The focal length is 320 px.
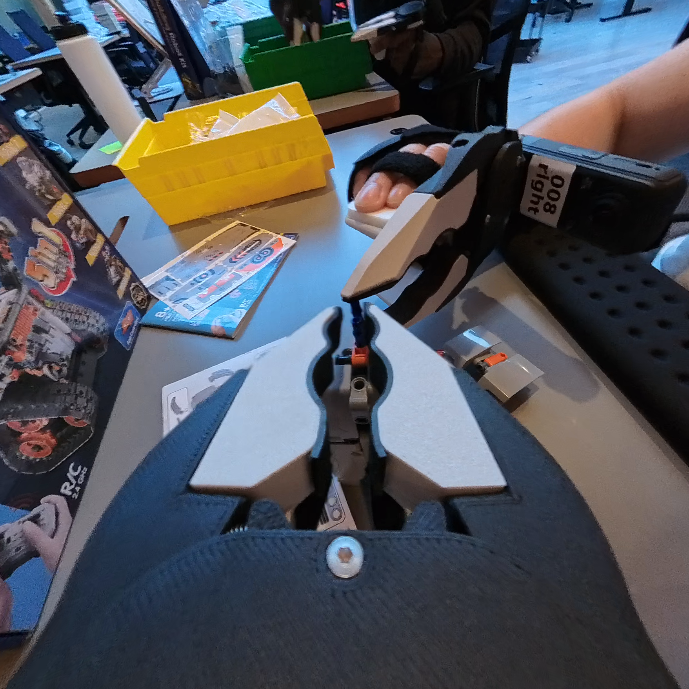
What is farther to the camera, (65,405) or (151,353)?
(151,353)

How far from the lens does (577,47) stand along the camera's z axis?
3.03 m

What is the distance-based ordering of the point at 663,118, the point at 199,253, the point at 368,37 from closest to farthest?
the point at 663,118 → the point at 199,253 → the point at 368,37

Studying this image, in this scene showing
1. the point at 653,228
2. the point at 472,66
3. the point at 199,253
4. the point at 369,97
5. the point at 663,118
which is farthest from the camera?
the point at 472,66

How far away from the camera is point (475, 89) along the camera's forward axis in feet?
3.13

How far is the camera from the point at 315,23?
2.296 feet

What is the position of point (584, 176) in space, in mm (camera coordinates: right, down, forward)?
(137, -95, 173)

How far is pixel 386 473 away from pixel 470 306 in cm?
26.9

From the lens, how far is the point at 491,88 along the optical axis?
1.03 meters

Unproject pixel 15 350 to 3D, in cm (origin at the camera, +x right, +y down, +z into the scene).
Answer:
(-22.2, 0.4, 22.2)

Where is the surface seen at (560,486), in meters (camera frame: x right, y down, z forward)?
(0.044, 0.029, 0.063)

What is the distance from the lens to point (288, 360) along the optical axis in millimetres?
100

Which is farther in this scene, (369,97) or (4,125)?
(369,97)

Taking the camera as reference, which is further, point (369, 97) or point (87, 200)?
point (369, 97)

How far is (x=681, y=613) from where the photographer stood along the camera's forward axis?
0.516 ft

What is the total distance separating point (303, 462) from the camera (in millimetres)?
70

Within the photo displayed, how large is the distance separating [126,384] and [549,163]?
39.3 cm

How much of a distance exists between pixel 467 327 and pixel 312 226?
0.27 metres

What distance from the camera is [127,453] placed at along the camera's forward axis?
270 millimetres

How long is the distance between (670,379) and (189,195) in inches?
23.01

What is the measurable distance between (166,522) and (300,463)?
0.086 feet

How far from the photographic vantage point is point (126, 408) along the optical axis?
0.984 feet

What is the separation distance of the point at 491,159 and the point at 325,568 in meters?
0.20
